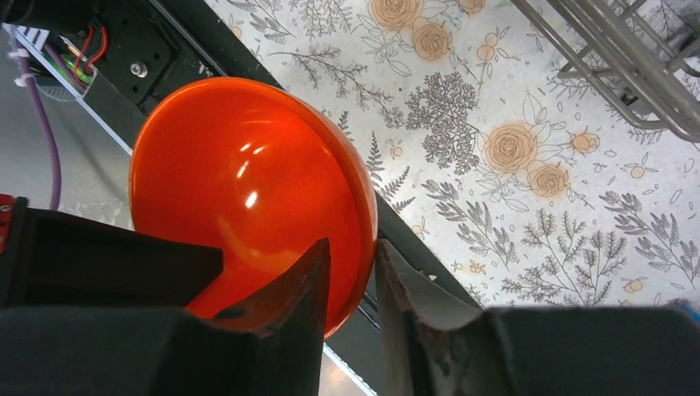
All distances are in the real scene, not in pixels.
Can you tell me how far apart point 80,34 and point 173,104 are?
11.04 inches

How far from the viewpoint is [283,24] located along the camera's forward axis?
0.30 meters

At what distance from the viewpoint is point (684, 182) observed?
0.891ft

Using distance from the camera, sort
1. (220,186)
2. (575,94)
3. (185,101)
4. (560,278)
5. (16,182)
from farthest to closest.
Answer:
(16,182) → (560,278) → (575,94) → (220,186) → (185,101)

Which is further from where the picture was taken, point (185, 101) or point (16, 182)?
point (16, 182)

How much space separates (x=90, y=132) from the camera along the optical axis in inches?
14.39

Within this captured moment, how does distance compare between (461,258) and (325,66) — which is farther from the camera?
(461,258)

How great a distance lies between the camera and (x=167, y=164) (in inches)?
6.19

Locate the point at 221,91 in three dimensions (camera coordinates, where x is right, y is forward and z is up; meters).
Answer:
(-0.050, 0.136, 0.042)

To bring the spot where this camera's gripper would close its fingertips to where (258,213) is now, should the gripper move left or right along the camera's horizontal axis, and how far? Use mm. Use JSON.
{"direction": "left", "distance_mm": 47}

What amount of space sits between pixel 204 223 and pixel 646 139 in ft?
1.04

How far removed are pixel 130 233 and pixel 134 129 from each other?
0.837 feet

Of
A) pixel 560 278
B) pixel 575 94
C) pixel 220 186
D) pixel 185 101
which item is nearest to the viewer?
pixel 185 101

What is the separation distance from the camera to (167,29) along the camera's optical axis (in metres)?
0.32

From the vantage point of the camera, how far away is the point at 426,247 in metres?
0.33

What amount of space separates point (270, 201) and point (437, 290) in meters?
0.11

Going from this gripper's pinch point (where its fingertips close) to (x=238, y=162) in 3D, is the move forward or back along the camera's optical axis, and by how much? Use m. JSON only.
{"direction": "forward", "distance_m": 0.024}

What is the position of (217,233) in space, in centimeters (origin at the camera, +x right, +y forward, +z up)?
(-6.9, 18.1, -1.6)

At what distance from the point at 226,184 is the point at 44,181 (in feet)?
1.15

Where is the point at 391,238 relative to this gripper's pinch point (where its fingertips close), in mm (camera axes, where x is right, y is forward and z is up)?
(37, 187, -16)

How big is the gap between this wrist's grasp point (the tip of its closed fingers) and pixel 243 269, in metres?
0.07

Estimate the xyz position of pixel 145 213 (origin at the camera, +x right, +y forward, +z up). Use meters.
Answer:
(-0.094, 0.160, -0.005)

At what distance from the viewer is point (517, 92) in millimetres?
277

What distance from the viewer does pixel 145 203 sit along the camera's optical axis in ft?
0.52

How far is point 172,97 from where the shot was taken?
0.14m

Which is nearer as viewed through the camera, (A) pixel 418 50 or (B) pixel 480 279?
(A) pixel 418 50

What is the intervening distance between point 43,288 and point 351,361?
0.31m
